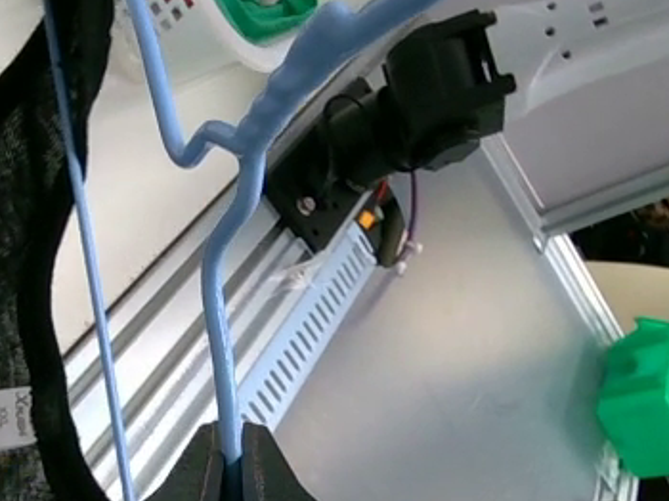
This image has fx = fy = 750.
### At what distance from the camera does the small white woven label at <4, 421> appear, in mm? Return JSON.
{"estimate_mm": 333}

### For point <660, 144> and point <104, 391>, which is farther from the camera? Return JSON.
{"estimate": "point <660, 144>"}

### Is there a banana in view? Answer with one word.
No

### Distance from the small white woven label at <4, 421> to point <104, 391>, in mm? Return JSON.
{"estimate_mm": 60}

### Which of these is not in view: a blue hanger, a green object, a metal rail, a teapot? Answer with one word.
Teapot

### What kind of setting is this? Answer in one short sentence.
It is a workspace with a light grey flat surface and metal framing.

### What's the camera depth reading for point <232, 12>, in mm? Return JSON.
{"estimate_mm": 560}

